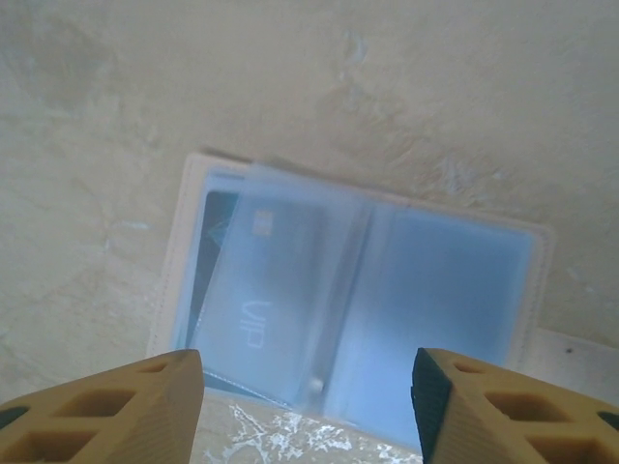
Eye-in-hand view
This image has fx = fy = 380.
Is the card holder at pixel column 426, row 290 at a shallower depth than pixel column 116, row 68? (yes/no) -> Yes.
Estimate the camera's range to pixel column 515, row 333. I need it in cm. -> Approximately 15.5 centimeters.
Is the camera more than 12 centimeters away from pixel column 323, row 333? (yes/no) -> Yes.
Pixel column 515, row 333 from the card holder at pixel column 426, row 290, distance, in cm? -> Approximately 4.0 centimeters.
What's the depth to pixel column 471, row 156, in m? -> Approximately 0.160 meters.
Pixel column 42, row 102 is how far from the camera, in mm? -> Approximately 198 millimeters.
